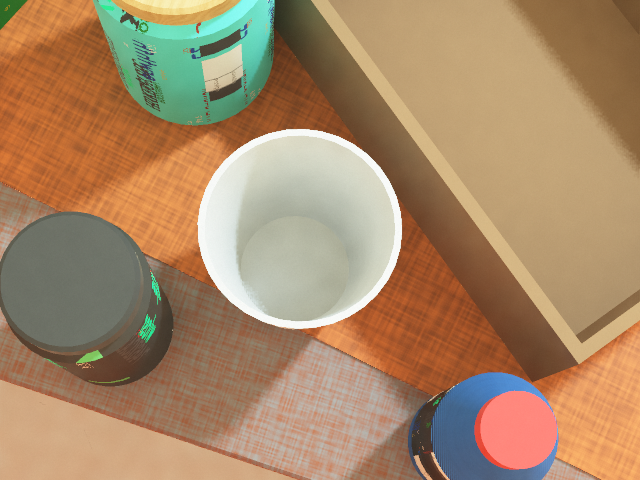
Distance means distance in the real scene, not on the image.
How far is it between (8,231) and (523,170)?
272 millimetres

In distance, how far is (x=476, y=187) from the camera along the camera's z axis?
60.2 cm

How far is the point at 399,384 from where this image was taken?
0.58m

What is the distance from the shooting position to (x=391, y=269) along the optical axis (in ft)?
1.60

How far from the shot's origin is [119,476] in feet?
3.86

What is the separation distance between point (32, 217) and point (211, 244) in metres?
0.14

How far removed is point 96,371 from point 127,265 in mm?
70

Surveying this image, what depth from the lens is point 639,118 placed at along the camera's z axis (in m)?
0.61

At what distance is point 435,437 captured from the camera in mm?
481

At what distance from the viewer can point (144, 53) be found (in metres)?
0.51

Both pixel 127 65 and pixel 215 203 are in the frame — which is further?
pixel 127 65

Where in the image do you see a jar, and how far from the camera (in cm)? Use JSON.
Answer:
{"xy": [85, 298], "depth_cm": 44.6}

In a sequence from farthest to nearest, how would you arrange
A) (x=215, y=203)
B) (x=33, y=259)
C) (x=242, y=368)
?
(x=242, y=368) → (x=215, y=203) → (x=33, y=259)

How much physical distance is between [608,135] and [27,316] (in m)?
0.33

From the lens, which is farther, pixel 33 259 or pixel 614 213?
pixel 614 213

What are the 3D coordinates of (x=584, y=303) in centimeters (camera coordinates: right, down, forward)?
(13.8, 3.3, 59.1)

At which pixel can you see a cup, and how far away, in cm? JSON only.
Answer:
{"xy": [299, 228], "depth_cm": 59.2}

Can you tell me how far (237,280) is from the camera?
0.56 meters

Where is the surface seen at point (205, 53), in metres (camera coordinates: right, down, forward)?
(-0.051, -0.083, 0.503)
